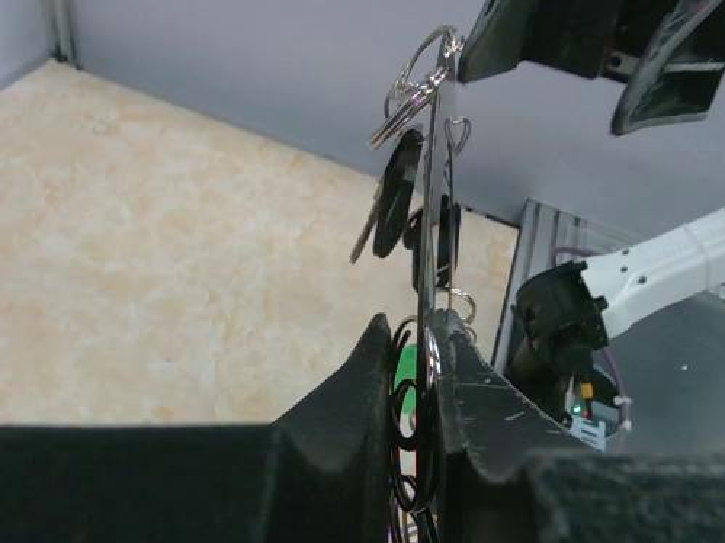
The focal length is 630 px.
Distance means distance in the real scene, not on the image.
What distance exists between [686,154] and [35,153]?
2.634 feet

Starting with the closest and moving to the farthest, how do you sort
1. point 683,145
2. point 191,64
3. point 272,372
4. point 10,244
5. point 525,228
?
point 272,372 → point 10,244 → point 683,145 → point 525,228 → point 191,64

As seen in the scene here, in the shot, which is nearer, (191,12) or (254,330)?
(254,330)

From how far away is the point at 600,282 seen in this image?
0.557 meters

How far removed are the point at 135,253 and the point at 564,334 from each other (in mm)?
454

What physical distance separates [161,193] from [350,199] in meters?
0.230

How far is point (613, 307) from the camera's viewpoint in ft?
1.786

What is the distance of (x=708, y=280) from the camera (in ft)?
1.774

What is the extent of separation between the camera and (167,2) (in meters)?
0.859

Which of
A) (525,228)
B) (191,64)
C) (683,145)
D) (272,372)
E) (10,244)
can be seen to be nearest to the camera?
(272,372)

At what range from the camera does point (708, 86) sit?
0.254 metres

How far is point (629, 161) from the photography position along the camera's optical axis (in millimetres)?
796

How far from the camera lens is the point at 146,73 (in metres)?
0.947

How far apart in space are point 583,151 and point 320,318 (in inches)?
16.49

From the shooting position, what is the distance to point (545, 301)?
0.571 m

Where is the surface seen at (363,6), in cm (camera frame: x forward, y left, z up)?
(77.4, -0.2, 33.2)

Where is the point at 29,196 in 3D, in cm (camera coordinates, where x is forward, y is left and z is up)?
(72.6, 36.9, 8.4)

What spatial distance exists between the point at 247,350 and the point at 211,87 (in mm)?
465

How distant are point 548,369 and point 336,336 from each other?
22.0 centimetres

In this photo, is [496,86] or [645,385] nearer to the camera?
[645,385]

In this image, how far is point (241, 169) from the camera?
0.825 meters

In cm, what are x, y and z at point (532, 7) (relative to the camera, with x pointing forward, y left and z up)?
(29.4, -8.3, 12.9)
